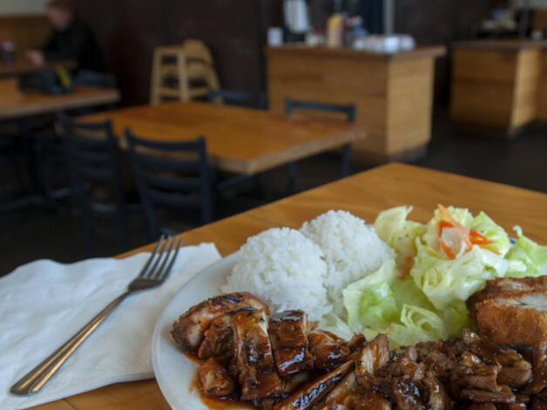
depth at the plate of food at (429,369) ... 0.341 m
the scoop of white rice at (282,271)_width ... 0.059 m
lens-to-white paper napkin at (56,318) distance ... 0.423 m
